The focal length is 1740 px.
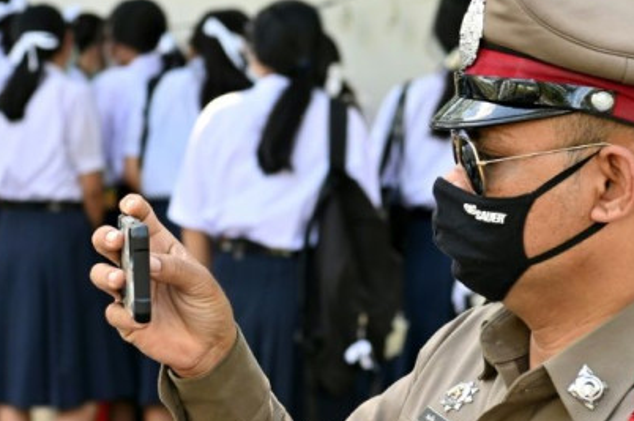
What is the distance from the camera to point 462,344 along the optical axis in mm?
2373

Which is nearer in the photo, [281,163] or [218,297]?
[218,297]

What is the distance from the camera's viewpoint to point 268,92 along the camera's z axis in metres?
5.82

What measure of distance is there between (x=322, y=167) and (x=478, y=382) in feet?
11.5

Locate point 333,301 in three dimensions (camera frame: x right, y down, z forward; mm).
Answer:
(54, 297, 5665)

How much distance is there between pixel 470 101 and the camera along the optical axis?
2.13 m

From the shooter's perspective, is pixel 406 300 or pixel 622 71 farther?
pixel 406 300

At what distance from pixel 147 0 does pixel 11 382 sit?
1763 millimetres

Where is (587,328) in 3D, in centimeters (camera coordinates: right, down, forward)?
(32, 14, 208)

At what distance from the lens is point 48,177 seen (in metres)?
6.41

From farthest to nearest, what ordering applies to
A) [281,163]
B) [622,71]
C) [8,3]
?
[8,3]
[281,163]
[622,71]

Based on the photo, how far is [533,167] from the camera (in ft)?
6.76

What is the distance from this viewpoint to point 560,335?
211cm

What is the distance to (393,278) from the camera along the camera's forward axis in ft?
18.9

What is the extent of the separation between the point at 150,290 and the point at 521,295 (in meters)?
0.45

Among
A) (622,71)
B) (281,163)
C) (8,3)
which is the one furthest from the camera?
(8,3)

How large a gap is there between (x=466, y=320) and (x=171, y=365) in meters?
0.43

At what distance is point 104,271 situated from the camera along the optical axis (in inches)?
85.5

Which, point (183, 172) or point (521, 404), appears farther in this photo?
point (183, 172)

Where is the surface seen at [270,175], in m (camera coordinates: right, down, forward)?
(-0.15, -0.11, 5.72)

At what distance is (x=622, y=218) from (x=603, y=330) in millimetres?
134

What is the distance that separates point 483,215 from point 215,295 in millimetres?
378

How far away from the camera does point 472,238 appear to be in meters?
2.13
